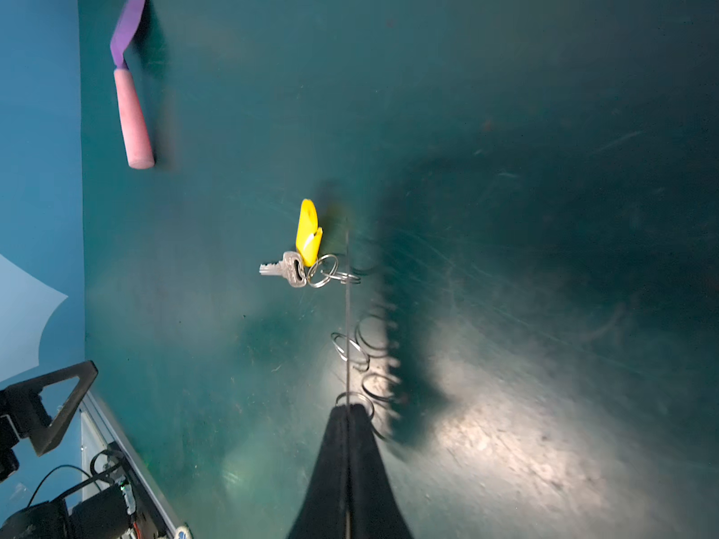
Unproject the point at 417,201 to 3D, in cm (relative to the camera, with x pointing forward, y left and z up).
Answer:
(15.8, -3.0, 3.4)

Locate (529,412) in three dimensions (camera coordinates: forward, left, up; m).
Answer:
(0.140, -0.073, -0.057)

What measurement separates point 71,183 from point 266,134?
0.549 m

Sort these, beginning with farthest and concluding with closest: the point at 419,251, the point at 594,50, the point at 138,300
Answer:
the point at 138,300, the point at 419,251, the point at 594,50

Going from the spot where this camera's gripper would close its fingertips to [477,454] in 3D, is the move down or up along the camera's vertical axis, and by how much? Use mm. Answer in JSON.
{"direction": "down", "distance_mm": 39}

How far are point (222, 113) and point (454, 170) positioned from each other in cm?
21.2

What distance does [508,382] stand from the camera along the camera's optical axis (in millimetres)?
144

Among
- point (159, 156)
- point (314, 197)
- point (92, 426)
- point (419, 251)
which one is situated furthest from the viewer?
point (92, 426)

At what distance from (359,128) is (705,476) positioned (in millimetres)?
192

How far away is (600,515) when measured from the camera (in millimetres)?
131

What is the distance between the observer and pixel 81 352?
596 millimetres

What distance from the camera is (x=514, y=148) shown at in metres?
0.130

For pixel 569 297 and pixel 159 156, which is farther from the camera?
pixel 159 156

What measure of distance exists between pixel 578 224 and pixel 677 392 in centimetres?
6.1

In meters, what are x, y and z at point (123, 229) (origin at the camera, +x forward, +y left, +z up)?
(0.409, 0.335, 0.054)

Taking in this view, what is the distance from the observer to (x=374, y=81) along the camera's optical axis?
0.539 feet

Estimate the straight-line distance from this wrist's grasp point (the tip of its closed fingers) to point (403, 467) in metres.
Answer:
0.107

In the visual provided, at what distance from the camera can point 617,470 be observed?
0.125 metres

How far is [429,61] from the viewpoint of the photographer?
0.477ft

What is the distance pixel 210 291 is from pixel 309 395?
14.1cm

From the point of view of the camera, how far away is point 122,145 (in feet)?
1.276

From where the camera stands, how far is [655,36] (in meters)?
0.103

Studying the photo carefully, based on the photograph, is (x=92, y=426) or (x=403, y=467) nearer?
(x=403, y=467)

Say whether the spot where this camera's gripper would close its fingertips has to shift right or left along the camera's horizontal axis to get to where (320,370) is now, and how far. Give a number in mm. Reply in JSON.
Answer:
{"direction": "left", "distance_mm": 21}

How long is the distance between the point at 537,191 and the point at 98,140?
1.990 ft

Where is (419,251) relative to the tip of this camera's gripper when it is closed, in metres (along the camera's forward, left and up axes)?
(0.063, -0.037, 0.053)

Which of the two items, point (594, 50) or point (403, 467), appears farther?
point (403, 467)
